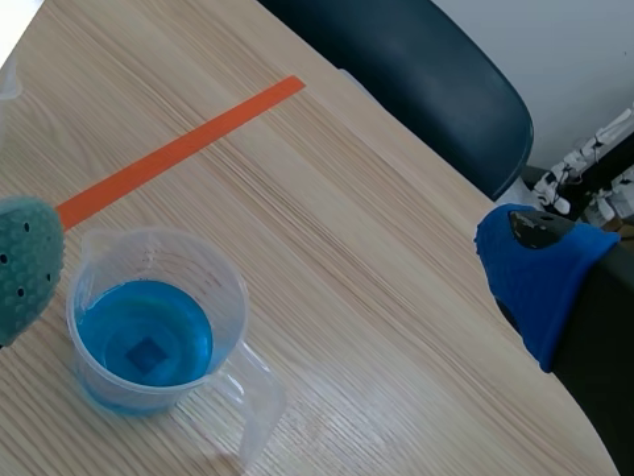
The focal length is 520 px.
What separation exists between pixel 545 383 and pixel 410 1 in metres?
0.461

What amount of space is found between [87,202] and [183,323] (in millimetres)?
124

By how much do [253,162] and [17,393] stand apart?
0.257 metres

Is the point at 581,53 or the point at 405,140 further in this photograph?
the point at 581,53

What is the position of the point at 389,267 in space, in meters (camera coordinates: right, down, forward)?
(0.065, 0.026, 0.469)

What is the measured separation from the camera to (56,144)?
393 millimetres

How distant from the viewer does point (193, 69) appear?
0.497 metres

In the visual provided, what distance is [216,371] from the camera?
28.2cm

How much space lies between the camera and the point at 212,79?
0.501 metres

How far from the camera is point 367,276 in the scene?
0.453m

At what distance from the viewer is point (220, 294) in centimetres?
31.5

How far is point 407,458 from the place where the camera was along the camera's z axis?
1.251 ft

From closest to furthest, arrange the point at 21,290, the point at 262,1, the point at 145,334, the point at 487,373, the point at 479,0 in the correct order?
the point at 21,290, the point at 145,334, the point at 487,373, the point at 262,1, the point at 479,0

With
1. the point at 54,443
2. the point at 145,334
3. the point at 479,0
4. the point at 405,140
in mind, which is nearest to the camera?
the point at 54,443

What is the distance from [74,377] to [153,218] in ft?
0.424

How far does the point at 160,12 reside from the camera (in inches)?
20.52

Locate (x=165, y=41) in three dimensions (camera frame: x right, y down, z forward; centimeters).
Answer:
(-15.1, -19.5, 50.2)

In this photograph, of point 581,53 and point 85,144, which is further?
point 581,53

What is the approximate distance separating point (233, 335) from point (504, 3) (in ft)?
4.269

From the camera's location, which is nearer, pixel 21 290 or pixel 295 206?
pixel 21 290

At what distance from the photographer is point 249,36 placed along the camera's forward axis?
1.840 ft

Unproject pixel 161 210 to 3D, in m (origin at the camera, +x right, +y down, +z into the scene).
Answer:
(-0.121, -0.022, 0.402)

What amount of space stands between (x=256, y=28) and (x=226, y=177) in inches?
8.87
